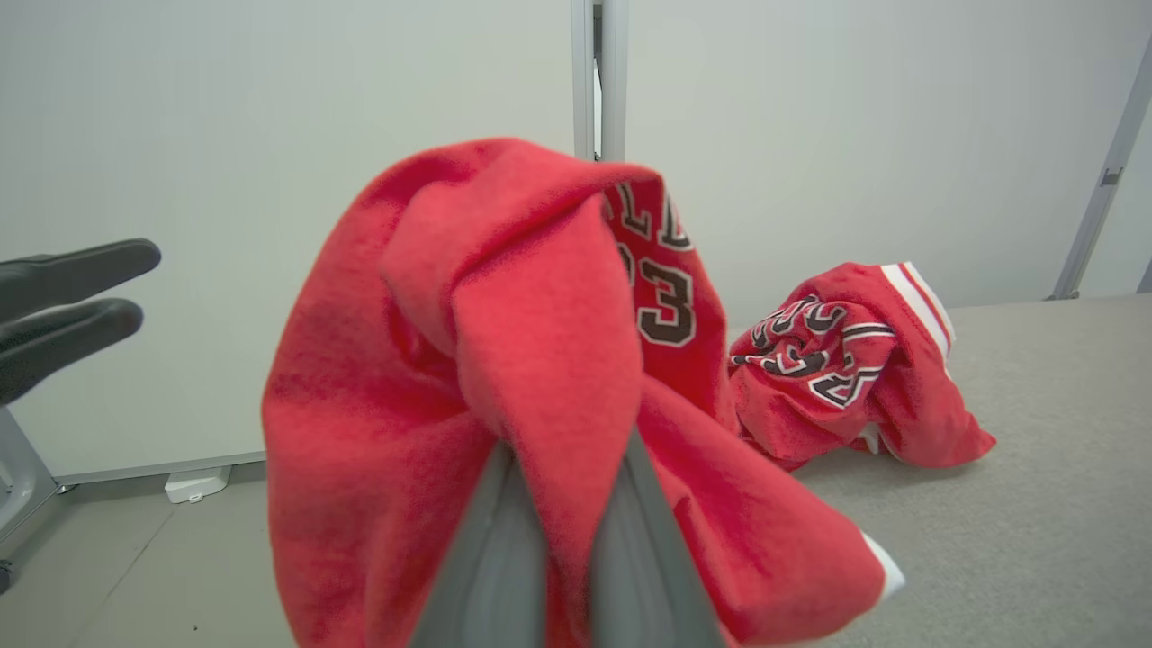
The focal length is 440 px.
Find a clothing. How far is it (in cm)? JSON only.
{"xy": [841, 381], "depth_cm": 27.8}
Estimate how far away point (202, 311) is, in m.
0.659
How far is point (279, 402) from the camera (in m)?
0.099
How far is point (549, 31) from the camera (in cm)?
59.6
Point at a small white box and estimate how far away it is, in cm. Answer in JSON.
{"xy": [190, 484], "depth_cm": 77.4}
